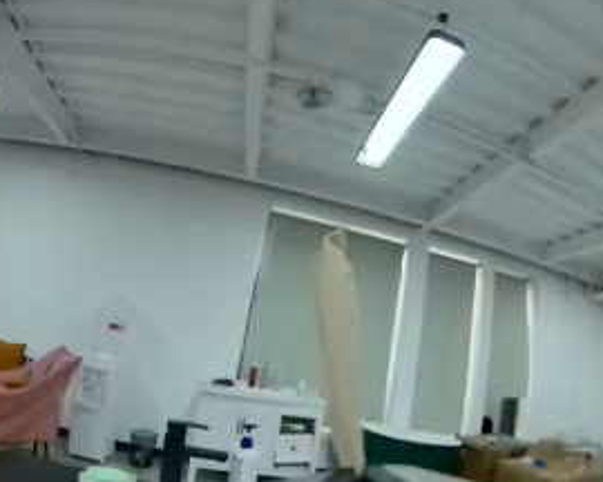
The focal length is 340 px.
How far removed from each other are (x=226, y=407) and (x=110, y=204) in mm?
2195

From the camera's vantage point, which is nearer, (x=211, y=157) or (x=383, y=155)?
(x=383, y=155)

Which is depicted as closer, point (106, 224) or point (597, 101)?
point (597, 101)

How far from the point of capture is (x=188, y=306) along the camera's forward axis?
9.719 ft

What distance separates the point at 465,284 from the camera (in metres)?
3.583

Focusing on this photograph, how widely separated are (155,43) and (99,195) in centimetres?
166.2

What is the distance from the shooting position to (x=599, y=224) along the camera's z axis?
9.066 feet

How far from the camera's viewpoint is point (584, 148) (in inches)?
78.40

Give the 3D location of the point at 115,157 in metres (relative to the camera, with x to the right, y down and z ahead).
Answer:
(-1.872, -0.879, 3.276)

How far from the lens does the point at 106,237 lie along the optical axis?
3014 millimetres

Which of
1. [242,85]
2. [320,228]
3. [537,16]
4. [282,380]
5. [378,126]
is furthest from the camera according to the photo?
[320,228]

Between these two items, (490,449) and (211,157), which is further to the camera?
(211,157)

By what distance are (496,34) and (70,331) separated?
3774 mm

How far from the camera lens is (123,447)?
241.1 cm

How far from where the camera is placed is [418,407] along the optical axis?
303.2 cm

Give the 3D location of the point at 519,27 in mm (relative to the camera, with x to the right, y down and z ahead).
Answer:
(1063, -1153, 1429)

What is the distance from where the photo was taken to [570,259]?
138.89 inches

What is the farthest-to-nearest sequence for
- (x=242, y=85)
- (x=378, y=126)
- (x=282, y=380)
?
1. (x=282, y=380)
2. (x=242, y=85)
3. (x=378, y=126)

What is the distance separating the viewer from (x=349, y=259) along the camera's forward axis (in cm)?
345.5

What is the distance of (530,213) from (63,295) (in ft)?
14.942

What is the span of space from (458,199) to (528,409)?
104.48 inches

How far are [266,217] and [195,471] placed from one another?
2345 millimetres

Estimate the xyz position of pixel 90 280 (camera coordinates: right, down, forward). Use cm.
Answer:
(-192.9, 29.8, 286.9)
